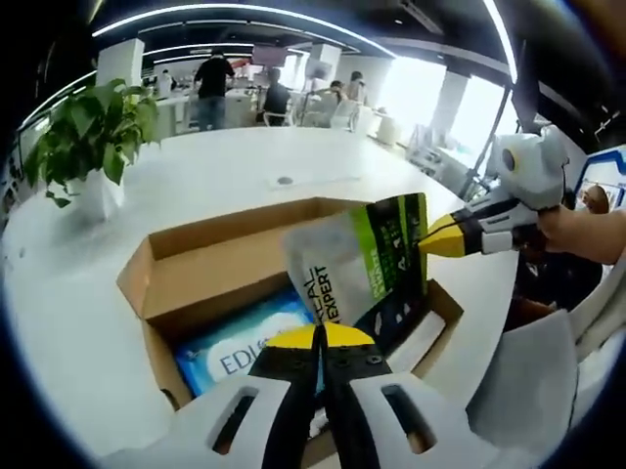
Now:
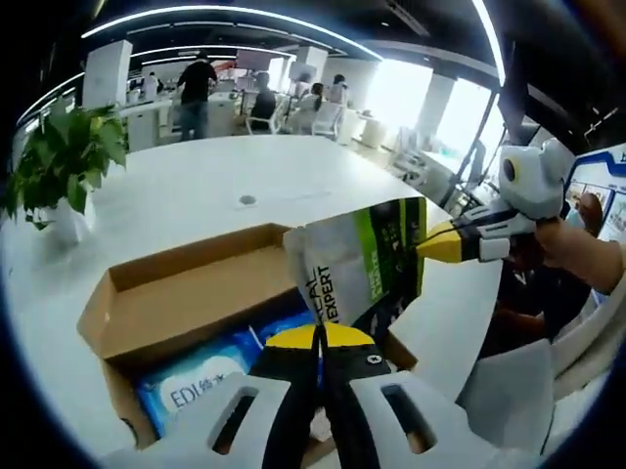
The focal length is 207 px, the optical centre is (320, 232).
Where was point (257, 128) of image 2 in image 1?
[274, 124]
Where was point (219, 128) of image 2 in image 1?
[236, 123]
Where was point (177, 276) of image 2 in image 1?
[224, 243]
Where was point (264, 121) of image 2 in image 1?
[281, 117]
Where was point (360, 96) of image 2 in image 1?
[374, 93]
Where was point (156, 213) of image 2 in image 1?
[192, 191]
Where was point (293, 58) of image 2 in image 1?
[307, 55]
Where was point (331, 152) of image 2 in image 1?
[354, 144]
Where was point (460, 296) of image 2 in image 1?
[483, 275]
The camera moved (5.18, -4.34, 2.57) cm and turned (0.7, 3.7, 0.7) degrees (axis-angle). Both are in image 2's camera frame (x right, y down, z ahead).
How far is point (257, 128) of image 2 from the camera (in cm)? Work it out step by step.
In image 1: (274, 124)
Lens distortion: too large to triangulate
Depth by eye ≈ 220.6 cm
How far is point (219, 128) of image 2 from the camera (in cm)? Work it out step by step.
In image 1: (236, 123)
Lens distortion: too large to triangulate
Depth by eye ≈ 234.5 cm
